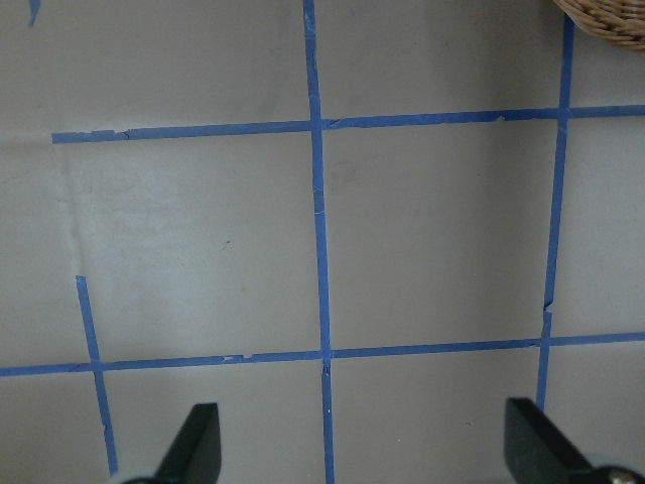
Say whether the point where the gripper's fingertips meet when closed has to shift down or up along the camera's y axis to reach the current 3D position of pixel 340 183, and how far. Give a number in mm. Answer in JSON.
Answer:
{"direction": "up", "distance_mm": 115}

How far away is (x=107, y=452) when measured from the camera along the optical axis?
1.719ft

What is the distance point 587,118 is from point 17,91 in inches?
20.97

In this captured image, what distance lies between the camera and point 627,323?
0.499 metres

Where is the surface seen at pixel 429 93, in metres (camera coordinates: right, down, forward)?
(0.098, -0.139, 0.437)

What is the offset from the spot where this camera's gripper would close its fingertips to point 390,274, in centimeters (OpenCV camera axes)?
(5.6, -2.4, 31.9)

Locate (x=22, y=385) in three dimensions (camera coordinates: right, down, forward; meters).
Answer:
(-0.325, 0.154, 0.501)

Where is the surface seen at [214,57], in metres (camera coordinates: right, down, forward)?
(-0.100, -0.167, 0.425)

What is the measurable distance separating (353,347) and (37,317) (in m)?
0.329

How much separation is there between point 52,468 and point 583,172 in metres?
0.652

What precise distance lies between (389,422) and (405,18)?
1.360ft

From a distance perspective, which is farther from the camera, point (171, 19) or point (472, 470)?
point (472, 470)

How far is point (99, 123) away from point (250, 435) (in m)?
0.360

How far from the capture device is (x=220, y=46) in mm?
423

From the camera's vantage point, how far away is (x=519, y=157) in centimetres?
45.3

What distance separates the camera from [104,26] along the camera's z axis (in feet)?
1.367

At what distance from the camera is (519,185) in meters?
0.459

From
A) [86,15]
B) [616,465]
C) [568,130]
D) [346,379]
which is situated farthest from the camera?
[616,465]

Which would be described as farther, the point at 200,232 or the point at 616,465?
the point at 616,465

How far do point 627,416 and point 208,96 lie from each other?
568 mm

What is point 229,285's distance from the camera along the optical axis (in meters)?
0.479

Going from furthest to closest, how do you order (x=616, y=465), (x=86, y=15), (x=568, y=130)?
1. (x=616, y=465)
2. (x=568, y=130)
3. (x=86, y=15)

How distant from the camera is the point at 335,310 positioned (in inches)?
19.20

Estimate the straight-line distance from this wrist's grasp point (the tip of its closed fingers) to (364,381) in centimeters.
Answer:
36.2

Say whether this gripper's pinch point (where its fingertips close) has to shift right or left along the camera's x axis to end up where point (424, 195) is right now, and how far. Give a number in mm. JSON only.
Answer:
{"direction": "right", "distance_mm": 86}

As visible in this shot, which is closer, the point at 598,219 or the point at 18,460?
the point at 598,219

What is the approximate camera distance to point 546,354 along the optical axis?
50.6cm
